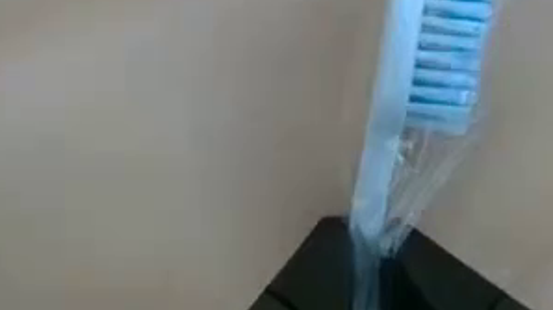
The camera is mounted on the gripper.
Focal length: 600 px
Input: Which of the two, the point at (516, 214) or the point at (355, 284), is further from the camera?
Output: The point at (516, 214)
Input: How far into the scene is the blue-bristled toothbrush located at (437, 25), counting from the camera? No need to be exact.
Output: 0.10 metres
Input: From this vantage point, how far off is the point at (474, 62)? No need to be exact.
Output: 0.10 metres
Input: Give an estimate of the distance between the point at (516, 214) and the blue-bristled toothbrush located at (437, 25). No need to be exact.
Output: 0.04 metres
